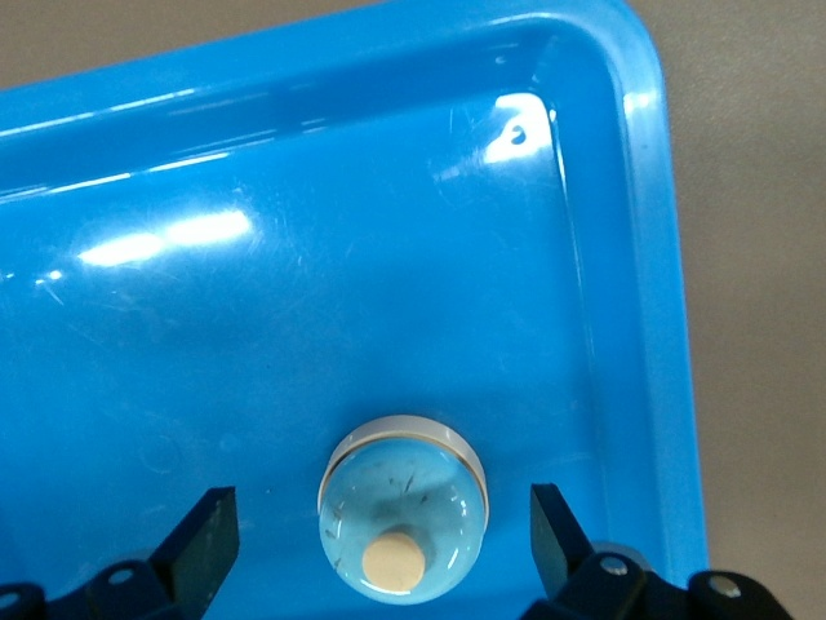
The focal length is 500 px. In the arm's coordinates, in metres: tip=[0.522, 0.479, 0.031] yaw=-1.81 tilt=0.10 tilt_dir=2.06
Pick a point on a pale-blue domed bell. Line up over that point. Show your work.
Pale-blue domed bell: at (405, 508)
Going straight down, the gripper lands at: (383, 493)
Error right in the picture ≈ 0.008 m
Error up in the picture ≈ -0.002 m
Picture right, in the arm's axes = (cos(yaw), sin(yaw)) = (cos(-1.81), sin(-1.81)) = (-0.237, -0.972)
Picture up, in the arm's axes = (-sin(yaw), cos(yaw)) = (0.972, -0.237)
Move = error right × picture right + error up × picture up = 0.008 × (-0.237, -0.972) + (-0.002) × (0.972, -0.237) = (-0.004, -0.007) m
Target = tip + move = (0.522, 0.479) + (-0.004, -0.007) = (0.518, 0.472) m
Distance to move = √((-0.004)² + (-0.007)²) = 0.008 m
Already lined up (within 0.02 m)? 0.008 < 0.02, so yes
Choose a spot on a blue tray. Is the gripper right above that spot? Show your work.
Blue tray: at (645, 260)
Going straight down, the gripper lands at: (383, 493)
Error right in the picture ≈ 0.079 m
Error up in the picture ≈ 0.077 m
Picture right, in the arm's axes = (cos(yaw), sin(yaw)) = (cos(-1.81), sin(-1.81)) = (-0.237, -0.972)
Picture up, in the arm's axes = (-sin(yaw), cos(yaw)) = (0.972, -0.237)
Move = error right × picture right + error up × picture up = 0.079 × (-0.237, -0.972) + 0.077 × (0.972, -0.237) = (0.056, -0.095) m
Target = tip + move = (0.522, 0.479) + (0.056, -0.095) = (0.578, 0.384) m
Distance to move = √(0.056² + (-0.095)²) = 0.110 m
Lined up (within 0.02 m)? 0.110 ≥ 0.02, so no
